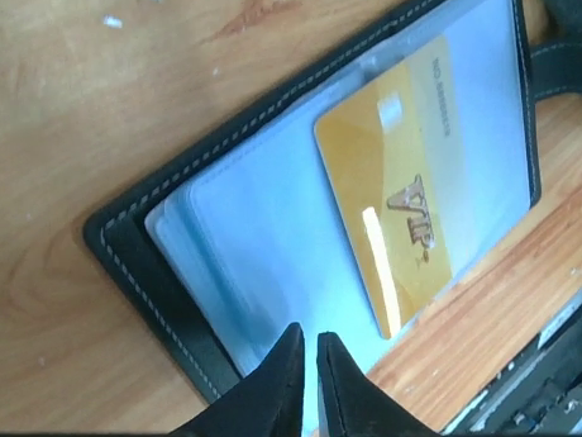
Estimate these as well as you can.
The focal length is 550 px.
- How far in front of the tool tip does the card holder at 227,222 sit along the gripper's axis, ignoring sideways offset, in inches?
= 0.4
- Are you pointing at the card holder at 227,222 closely enough that the miss is under 1 inch?
= no
- How far must the end effector move forward until its tips are level with the gold card at 387,134, in inches?
= 1.9
- How far is the gold card at 387,134 displaced sideways from the gripper fingers, in inches?
= right 0.8
